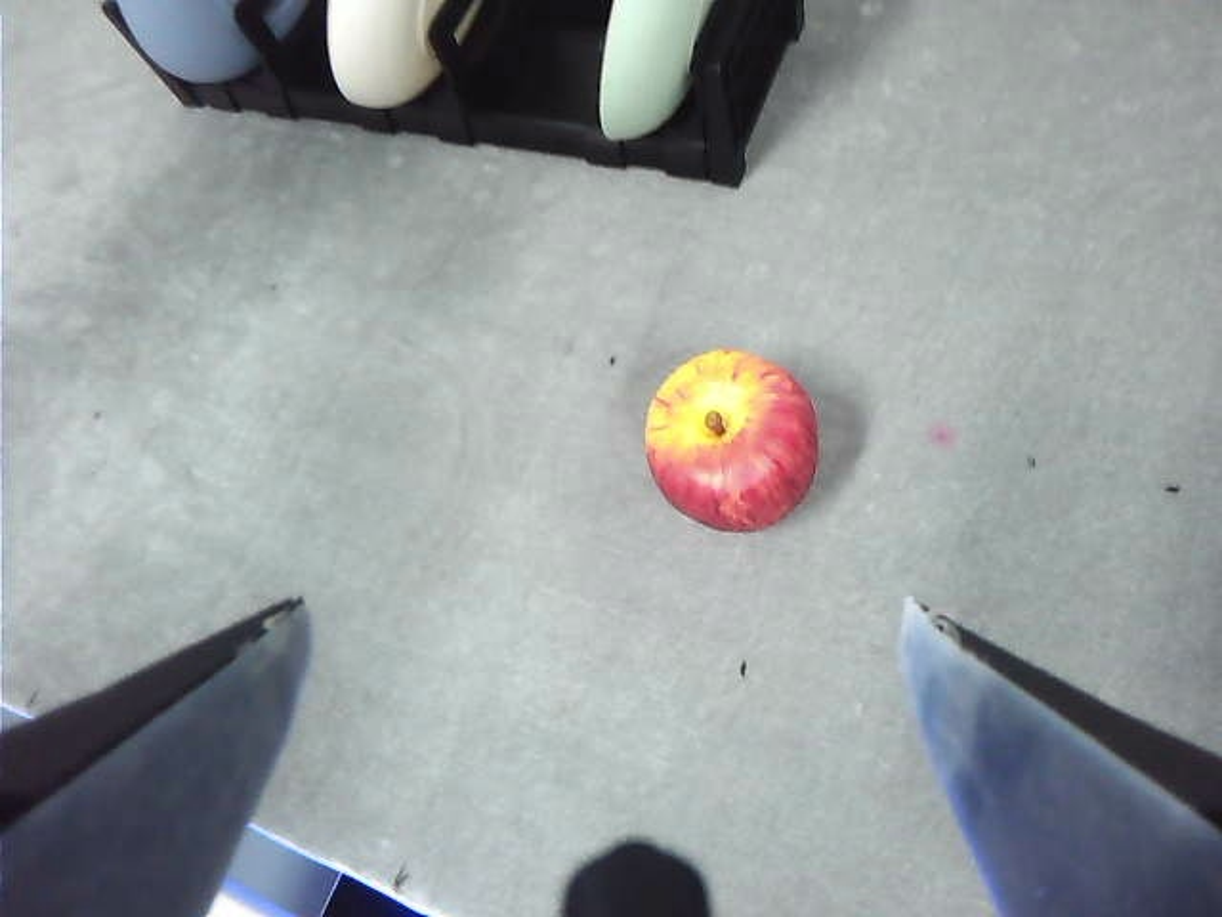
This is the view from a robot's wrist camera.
Q: Before I do anything, I need to know how wide the apple located at <732, 421> is.
A: 2.6 inches.
Q: Checking: how far is the black plate rack located at <520, 85> from my camera right now?
A: 20.1 inches.
Q: So how far away from us is the apple located at <732, 421> in this picture?
A: 13.3 inches.
Q: Estimate the distance that separates the black plate rack located at <520, 85> and the apple located at <732, 421>.
A: 11.3 inches.
